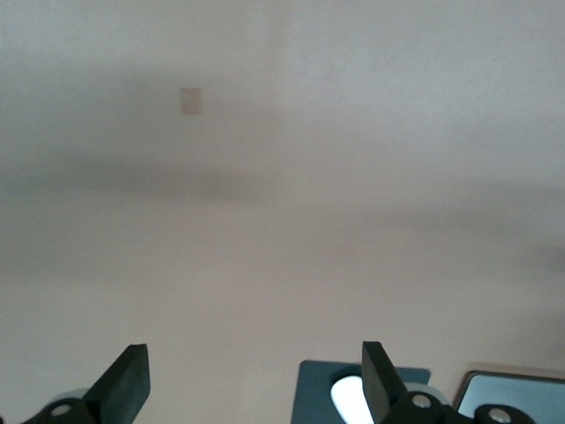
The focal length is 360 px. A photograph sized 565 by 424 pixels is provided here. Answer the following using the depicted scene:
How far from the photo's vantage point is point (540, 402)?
57.8cm

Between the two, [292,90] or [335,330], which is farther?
[335,330]

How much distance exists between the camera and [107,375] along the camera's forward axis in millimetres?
122

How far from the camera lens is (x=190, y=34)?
0.379 m

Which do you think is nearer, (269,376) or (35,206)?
(35,206)

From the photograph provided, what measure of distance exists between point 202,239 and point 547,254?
461 millimetres

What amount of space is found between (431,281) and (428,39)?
1.000 ft

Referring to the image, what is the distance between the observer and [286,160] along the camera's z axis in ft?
1.415

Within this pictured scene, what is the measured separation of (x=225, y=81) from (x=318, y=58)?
105 millimetres

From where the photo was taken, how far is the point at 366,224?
46.3cm

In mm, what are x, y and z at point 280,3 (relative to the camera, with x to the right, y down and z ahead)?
(-2, -215, 371)

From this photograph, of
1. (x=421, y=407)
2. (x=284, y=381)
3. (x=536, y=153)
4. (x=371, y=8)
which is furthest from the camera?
(x=284, y=381)

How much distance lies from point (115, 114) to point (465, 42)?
0.395 meters

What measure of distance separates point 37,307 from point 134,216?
0.675ft

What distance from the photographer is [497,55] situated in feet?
1.290

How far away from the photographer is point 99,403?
4.42 inches

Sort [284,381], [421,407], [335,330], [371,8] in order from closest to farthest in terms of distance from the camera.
1. [421,407]
2. [371,8]
3. [335,330]
4. [284,381]

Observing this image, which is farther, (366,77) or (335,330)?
(335,330)

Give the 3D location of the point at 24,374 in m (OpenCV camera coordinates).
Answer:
(-0.389, 0.245, 0.540)

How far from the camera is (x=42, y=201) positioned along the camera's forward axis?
1.452 ft

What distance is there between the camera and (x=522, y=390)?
1.863ft

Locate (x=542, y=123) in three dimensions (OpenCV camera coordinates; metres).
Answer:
(0.303, -0.103, 0.421)

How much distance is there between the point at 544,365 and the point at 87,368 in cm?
69.9
